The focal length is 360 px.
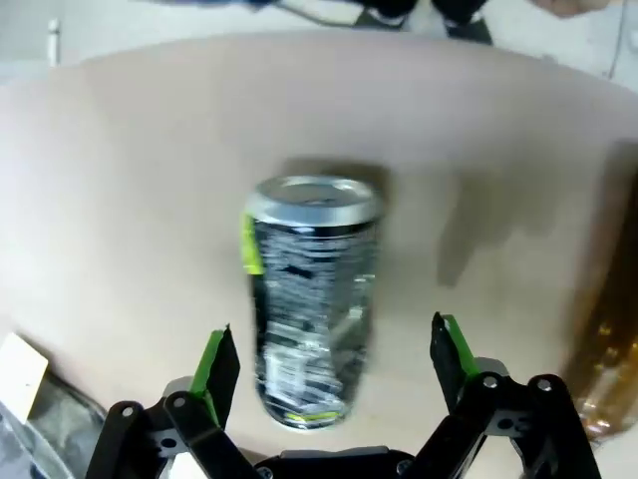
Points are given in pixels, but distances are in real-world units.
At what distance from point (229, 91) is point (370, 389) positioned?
0.586 feet

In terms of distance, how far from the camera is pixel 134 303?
0.805ft

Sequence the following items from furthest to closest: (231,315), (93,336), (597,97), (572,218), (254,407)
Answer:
(93,336) > (254,407) > (231,315) > (572,218) > (597,97)

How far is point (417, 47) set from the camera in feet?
0.410

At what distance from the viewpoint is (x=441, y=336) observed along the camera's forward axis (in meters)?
0.126

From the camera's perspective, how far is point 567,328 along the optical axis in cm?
14.8

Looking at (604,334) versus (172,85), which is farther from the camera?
(172,85)

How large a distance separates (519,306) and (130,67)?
9.40 inches

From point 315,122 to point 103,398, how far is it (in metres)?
0.398

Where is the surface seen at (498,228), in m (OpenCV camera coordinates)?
(0.077, -0.008, 0.143)

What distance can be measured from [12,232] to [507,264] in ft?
1.418

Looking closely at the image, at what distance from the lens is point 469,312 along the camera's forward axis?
163 mm

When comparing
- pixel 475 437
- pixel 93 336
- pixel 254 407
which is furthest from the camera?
pixel 93 336

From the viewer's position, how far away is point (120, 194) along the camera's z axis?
0.676 feet

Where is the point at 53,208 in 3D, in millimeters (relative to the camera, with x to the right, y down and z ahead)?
(-217, -32, 240)

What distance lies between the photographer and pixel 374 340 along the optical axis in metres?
0.187

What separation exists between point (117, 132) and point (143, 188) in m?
0.039

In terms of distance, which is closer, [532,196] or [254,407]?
[532,196]

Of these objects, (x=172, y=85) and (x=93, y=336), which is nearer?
(x=172, y=85)

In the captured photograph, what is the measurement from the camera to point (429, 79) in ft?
0.422

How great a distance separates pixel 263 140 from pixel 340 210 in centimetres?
6.3

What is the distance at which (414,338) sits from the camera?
17.9cm

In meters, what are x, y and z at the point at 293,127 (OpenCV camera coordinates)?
(-0.011, -0.053, 0.155)
